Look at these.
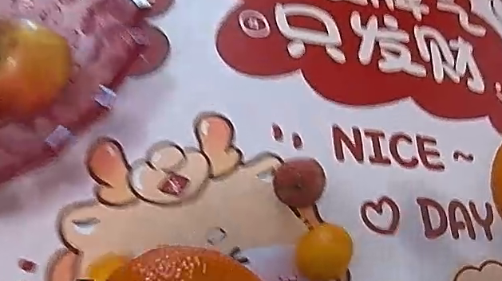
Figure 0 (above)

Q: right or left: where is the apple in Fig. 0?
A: Left
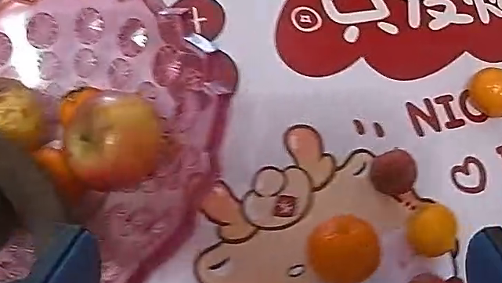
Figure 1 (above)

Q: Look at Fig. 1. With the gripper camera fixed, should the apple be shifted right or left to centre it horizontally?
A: Right
